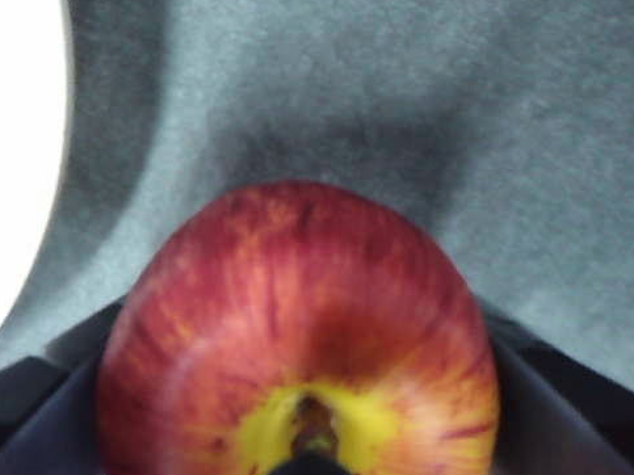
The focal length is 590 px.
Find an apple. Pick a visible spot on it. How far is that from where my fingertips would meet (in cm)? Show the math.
Where the fingertips would meet: pixel (298, 302), depth: about 13.4 cm
Apple: pixel (298, 322), depth: about 8.5 cm
Forward = object depth - fingertip depth = 8.5 - 13.4 = -4.9 cm
Right of the fingertips: about 0.0 cm
Down from the fingertips: about -0.7 cm
Straight-line distance = sqrt(forward^2 + right^2 + down^2) = sqrt((-4.9)^2 + 0.0^2 + (-0.7)^2) = 4.9 cm
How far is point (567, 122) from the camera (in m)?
0.140
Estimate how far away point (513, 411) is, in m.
0.109
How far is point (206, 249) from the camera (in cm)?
9.2
